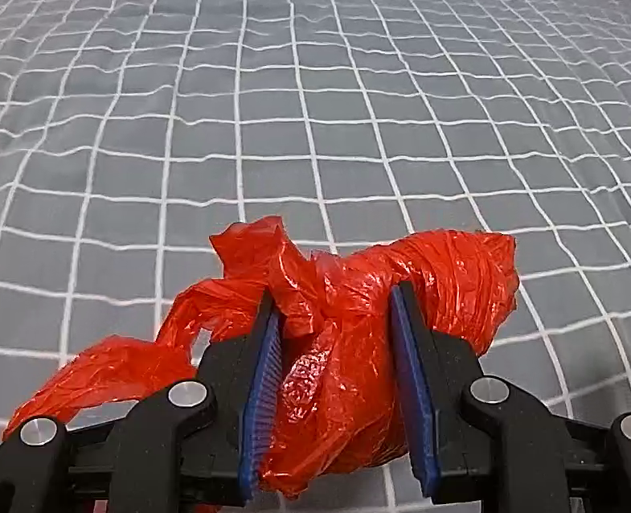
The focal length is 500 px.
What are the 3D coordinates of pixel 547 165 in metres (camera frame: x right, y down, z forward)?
(0.177, -0.066, 0.345)

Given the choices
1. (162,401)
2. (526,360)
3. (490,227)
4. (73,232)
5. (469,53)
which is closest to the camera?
(162,401)

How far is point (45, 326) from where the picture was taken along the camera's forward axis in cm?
22.1

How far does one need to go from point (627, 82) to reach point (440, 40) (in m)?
0.227

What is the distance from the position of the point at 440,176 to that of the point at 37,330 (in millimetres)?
265

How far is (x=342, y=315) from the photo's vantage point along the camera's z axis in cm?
10.7

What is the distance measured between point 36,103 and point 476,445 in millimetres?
383

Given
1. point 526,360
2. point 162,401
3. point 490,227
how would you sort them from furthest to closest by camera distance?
1. point 490,227
2. point 526,360
3. point 162,401

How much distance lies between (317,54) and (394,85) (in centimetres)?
7.6

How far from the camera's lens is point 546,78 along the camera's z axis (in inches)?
16.83

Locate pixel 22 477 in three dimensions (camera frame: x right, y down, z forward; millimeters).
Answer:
(-43, 34, 59)

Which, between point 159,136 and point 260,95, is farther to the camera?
point 260,95

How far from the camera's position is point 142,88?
0.350 meters

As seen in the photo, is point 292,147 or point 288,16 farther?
point 288,16

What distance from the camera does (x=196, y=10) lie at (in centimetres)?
45.4

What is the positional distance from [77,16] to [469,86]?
404 millimetres

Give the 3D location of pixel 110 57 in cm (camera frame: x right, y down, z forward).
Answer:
(-18.0, -16.6, 37.6)

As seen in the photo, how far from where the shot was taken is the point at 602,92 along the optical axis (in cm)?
43.0

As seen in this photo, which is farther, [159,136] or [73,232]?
[159,136]

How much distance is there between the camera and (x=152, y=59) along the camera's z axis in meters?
0.381

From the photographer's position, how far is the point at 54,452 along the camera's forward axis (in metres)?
0.065

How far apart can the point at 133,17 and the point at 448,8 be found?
14.53 inches

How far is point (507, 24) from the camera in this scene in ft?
1.689
